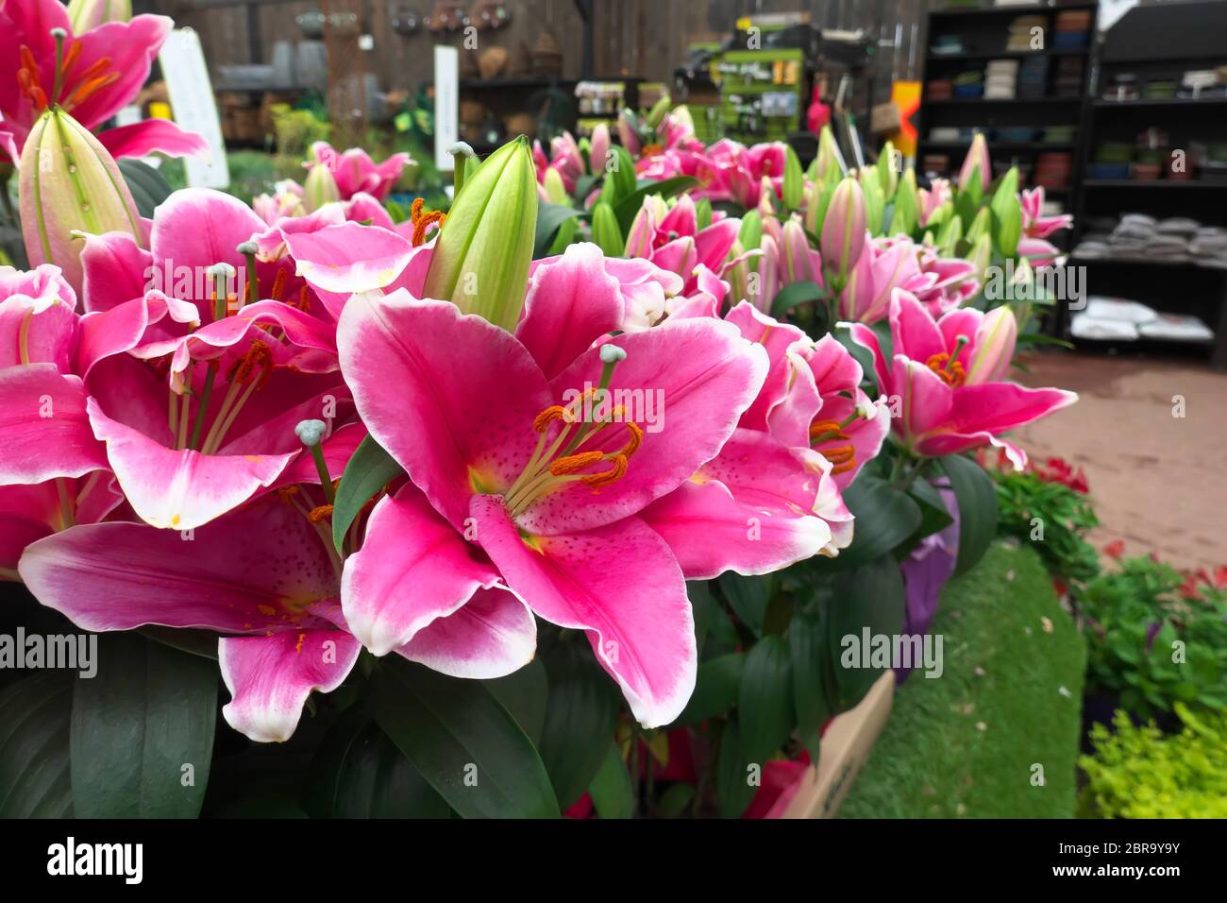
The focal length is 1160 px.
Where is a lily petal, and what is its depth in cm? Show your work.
Location: (608, 601)
Opposite edges: (475, 495), (694, 679)
Size in pixels = √((694 - 475)² + (679 - 495)²) = 286 px
True size ≈ 11.3 cm
Depth = focal length × true size / size in pixels = 1160 × 11.3 / 286 = 45.8 cm
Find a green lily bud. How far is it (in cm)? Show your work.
Location: (489, 240)
Opposite edges: (471, 311), (515, 139)
Size in pixels = √((515 - 471)² + (311 - 139)²) = 178 px
True size ≈ 7.0 cm
Depth = focal length × true size / size in pixels = 1160 × 7.0 / 178 = 45.6 cm
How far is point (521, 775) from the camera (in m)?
0.506
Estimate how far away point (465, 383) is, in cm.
46.4
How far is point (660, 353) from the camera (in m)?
0.479
